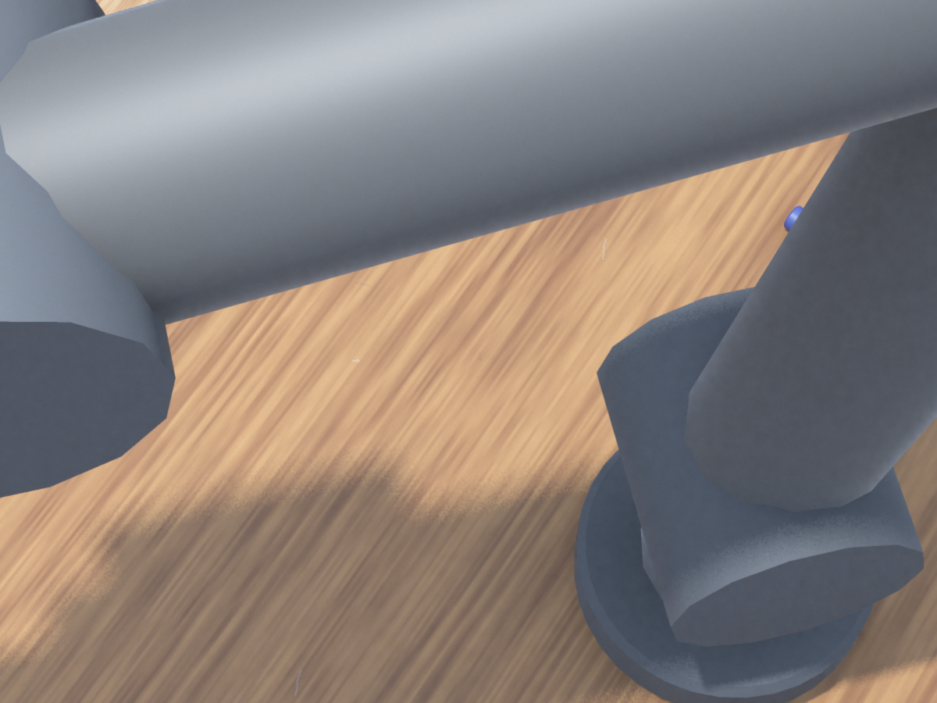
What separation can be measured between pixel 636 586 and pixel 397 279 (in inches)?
8.49

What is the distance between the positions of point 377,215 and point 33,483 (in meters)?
0.135

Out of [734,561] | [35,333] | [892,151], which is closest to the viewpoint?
[35,333]

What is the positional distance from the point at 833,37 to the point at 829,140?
1.967 feet

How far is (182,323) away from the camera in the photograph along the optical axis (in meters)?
1.039

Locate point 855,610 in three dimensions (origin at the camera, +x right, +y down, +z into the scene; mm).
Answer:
(168, 112, 877)

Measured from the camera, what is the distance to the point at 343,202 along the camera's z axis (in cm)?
50.9

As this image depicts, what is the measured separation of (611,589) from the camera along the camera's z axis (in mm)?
942

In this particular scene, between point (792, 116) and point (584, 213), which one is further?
point (584, 213)

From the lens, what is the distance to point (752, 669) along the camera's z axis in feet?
3.036

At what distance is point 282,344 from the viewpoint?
103.4 centimetres

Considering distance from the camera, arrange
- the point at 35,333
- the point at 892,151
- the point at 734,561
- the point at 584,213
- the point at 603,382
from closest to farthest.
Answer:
the point at 35,333 → the point at 892,151 → the point at 734,561 → the point at 603,382 → the point at 584,213

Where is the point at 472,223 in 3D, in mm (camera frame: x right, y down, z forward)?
(1, -33, 526)

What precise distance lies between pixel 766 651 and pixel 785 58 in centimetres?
48.3

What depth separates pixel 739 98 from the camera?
50.3 centimetres

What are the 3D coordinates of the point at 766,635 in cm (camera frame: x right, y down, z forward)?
(13.0, 12.4, 87.9)

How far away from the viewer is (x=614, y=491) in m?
0.962

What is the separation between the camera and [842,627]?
0.934m

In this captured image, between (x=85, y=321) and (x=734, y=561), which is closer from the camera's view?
(x=85, y=321)

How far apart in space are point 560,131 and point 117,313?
12.0 centimetres

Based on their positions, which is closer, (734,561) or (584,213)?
(734,561)

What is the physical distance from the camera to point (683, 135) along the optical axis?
1.675 ft

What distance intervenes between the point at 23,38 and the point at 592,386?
53.8cm
